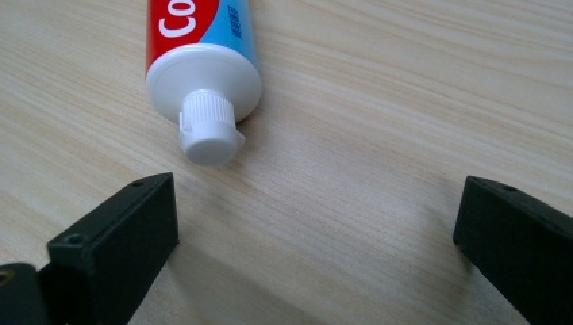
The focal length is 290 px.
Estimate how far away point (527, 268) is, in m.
0.063
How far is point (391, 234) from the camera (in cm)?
9.9
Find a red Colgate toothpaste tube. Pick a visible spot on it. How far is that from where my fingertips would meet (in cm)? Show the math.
Where the fingertips would meet: pixel (309, 179), depth ~ 11.2 cm
Red Colgate toothpaste tube: pixel (202, 79), depth ~ 8.9 cm
Ahead = object depth - fingertip depth = 8.9 - 11.2 = -2.3 cm
Right of the fingertips ~ -3.4 cm
Down from the fingertips ~ -3.2 cm
Total distance = sqrt(ahead**2 + right**2 + down**2) = sqrt((-2.3)**2 + (-3.4)**2 + (-3.2)**2) = 5.2 cm
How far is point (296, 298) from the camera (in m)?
0.090
